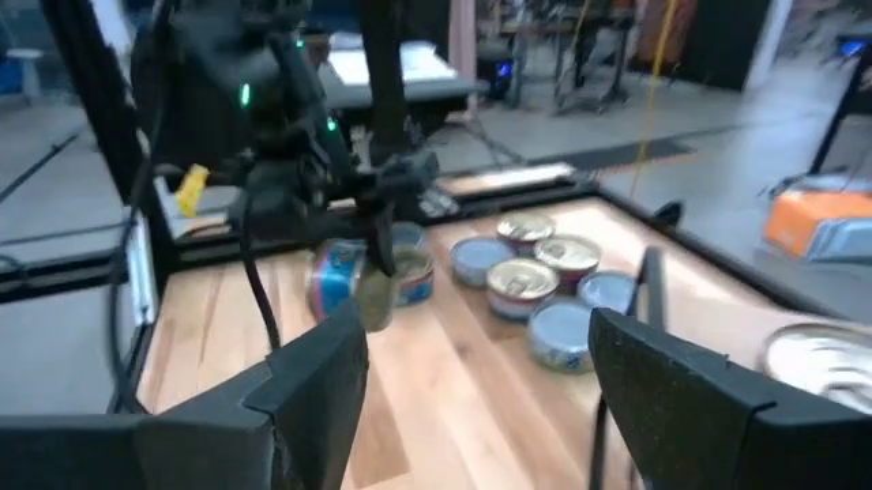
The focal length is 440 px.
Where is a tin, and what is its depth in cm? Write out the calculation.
Pixel: (522, 279)
Edges: (488, 289), (556, 289)
Size in pixels = 556 - 488 = 68 px
True size ≈ 7.8 cm
Distance = focal length * true size / size in pixels = 440 * 7.8 / 68 = 50.5 cm
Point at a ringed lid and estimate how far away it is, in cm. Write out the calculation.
Pixel: (525, 226)
Edges: (497, 227), (555, 227)
Size in pixels = 555 - 497 = 58 px
True size ≈ 8.3 cm
Distance = focal length * true size / size in pixels = 440 * 8.3 / 58 = 63.0 cm
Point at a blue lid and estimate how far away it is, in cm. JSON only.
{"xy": [606, 287], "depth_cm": 52.5}
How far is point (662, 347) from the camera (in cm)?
8.0
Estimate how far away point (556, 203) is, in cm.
81.6
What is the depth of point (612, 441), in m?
0.384
